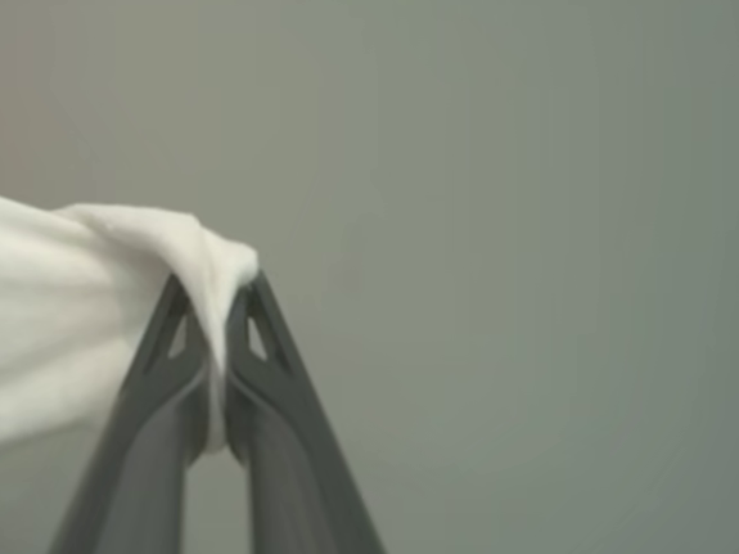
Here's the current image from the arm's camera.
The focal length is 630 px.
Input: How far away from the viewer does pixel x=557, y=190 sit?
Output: About 26.8 cm from the camera.
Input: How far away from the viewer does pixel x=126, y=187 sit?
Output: About 23.5 cm from the camera.
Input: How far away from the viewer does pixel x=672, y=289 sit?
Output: About 30.3 cm from the camera.
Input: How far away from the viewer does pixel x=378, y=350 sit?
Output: About 29.8 cm from the camera.
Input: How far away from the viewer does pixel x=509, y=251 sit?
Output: About 27.9 cm from the camera.
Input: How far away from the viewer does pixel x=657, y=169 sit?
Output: About 27.0 cm from the camera.
